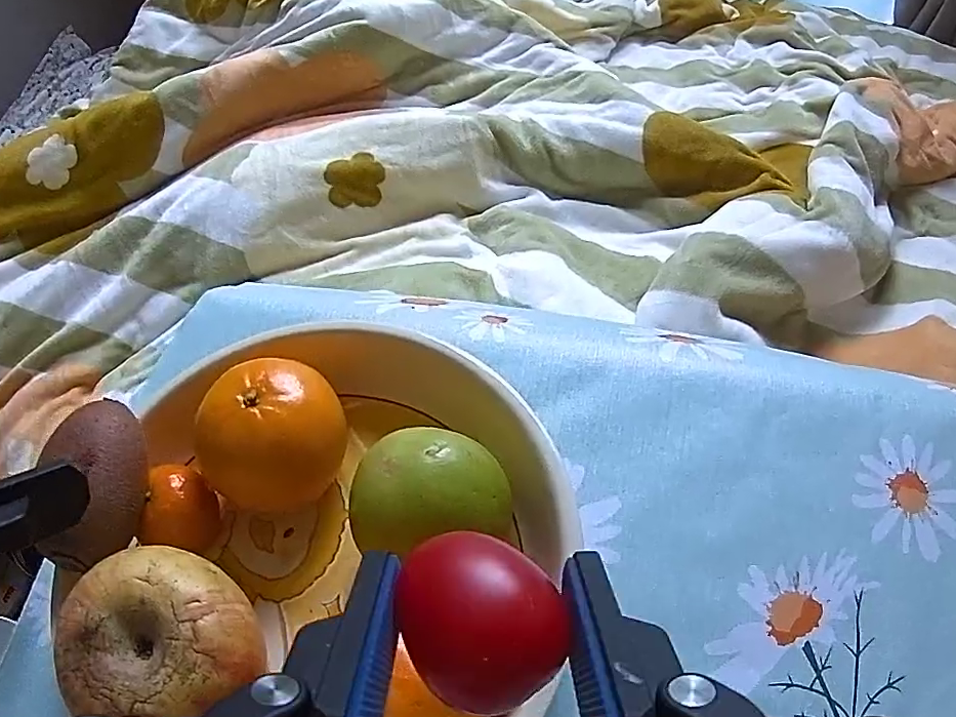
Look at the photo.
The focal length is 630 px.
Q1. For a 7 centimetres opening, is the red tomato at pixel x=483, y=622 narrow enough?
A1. yes

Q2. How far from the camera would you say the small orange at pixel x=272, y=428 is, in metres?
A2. Looks like 0.203 metres.

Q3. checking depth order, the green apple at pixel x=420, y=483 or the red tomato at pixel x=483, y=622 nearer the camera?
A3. It looks like the red tomato is nearer.

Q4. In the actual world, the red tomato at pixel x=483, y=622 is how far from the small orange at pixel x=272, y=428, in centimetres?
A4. ~12.8 centimetres

